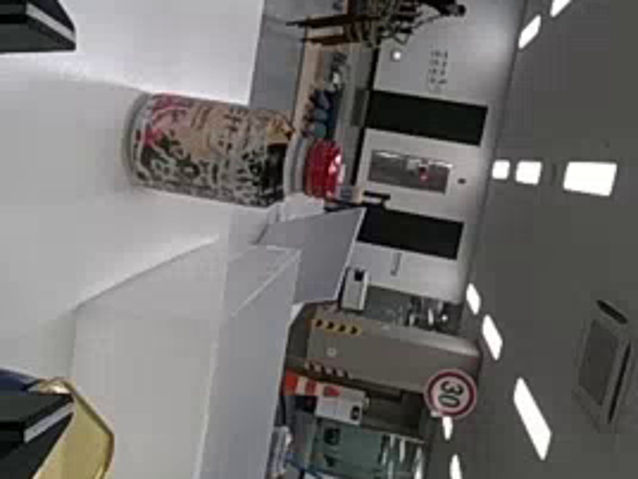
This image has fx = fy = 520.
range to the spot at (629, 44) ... 15.7 ft
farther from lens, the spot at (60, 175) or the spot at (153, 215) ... the spot at (153, 215)
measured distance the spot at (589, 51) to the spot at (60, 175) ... 21.9 ft
